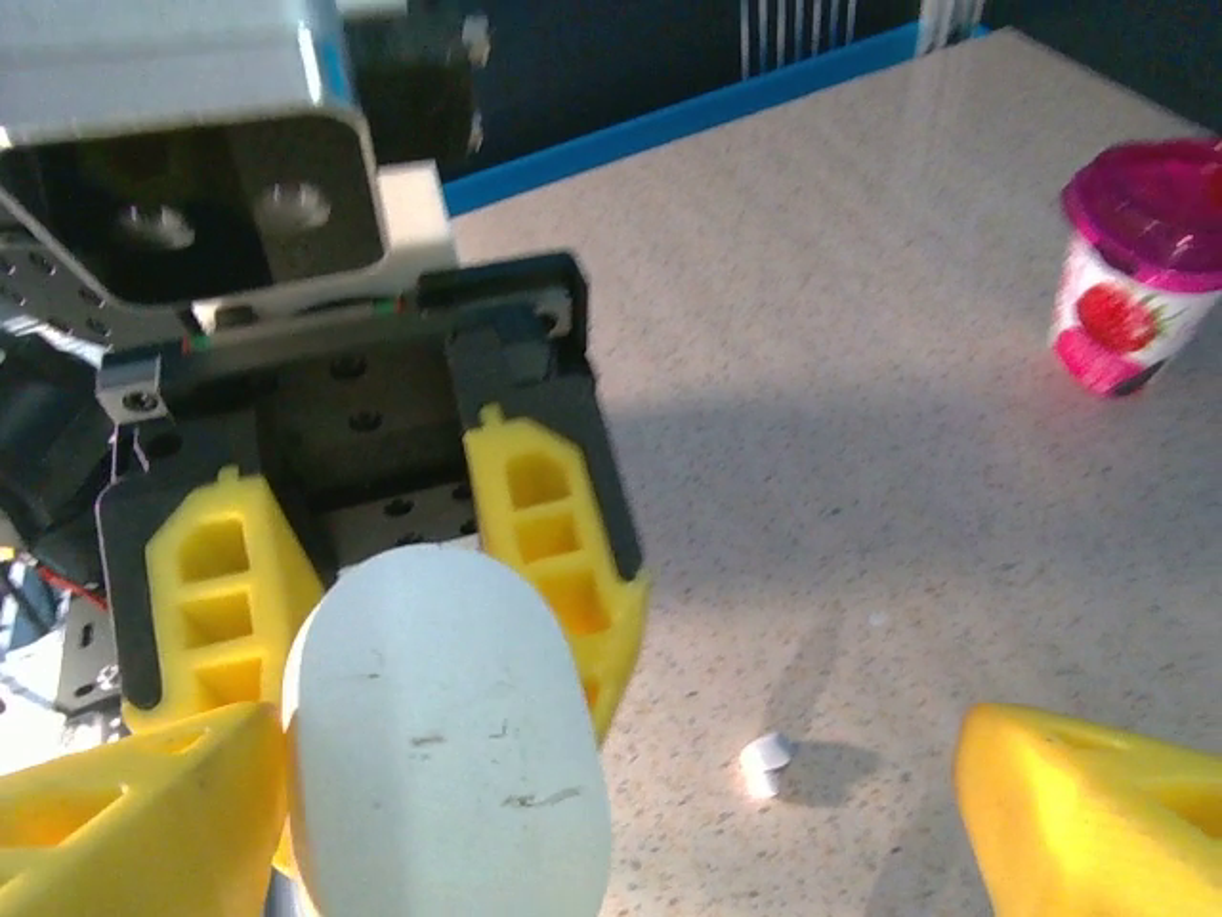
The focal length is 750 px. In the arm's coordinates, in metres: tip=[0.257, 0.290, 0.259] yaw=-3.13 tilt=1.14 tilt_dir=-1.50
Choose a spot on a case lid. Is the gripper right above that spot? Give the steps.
Case lid: pixel (449, 734)
Going straight down, the gripper lands: below the picture
Gap right in the picture ~ -0.021 m
Gap up in the picture ~ 0.000 m
Picture right, in the arm's axes = (cos(yaw), sin(yaw)) = (cos(-3.13), sin(-3.13)) = (-1.000, -0.012)
Picture up, in the arm's axes = (-sin(yaw), cos(yaw)) = (0.012, -1.000)
Move = gap right * picture right + gap up * picture up = -0.021 * (-1.000, -0.012) + 0.000 * (0.012, -1.000) = (0.021, 0.000) m
New position = tip + move = (0.257, 0.290) + (0.021, 0.000) = (0.278, 0.290) m
Distance to move = sqrt(0.021**2 + 0.000**2) = 0.021 m
Lined up (within 0.02 m)? 0.021 >= 0.02, so no
